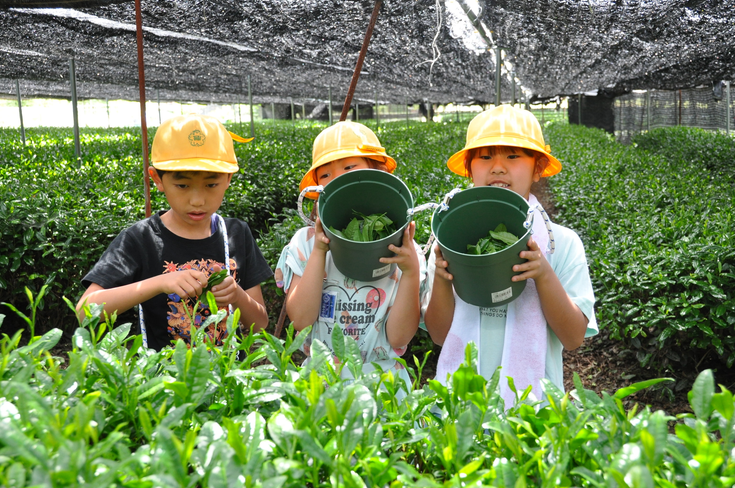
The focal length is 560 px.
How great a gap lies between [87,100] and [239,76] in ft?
61.9

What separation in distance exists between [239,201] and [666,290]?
3.59 meters

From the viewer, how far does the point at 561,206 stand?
652 cm

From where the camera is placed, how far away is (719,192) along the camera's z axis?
516 centimetres

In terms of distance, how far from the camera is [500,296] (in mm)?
1526

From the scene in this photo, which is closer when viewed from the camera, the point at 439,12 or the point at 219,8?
the point at 439,12

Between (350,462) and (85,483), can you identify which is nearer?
(85,483)

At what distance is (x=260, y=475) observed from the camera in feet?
2.55

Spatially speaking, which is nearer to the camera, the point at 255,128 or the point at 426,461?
the point at 426,461

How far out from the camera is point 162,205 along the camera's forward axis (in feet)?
14.3

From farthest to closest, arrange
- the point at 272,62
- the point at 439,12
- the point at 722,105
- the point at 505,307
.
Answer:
the point at 722,105 > the point at 272,62 > the point at 439,12 > the point at 505,307

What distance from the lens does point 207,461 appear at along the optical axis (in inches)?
30.5

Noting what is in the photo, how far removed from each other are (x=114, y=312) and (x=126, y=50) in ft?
32.2

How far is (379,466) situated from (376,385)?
0.25m

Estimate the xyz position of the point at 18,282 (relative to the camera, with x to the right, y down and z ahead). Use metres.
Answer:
(-2.42, 0.27, 3.86)

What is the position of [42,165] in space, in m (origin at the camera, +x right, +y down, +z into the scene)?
(-3.65, -0.88, 6.27)

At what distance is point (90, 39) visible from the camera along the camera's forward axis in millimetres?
8603

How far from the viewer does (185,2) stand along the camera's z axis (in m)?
6.17

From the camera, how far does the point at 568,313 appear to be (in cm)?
161

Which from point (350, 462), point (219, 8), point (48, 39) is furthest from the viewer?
point (48, 39)

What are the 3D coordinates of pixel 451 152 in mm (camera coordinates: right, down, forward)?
(1336, -1456, 8902)

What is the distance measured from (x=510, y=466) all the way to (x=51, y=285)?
3.86 meters

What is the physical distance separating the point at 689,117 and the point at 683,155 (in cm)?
1183
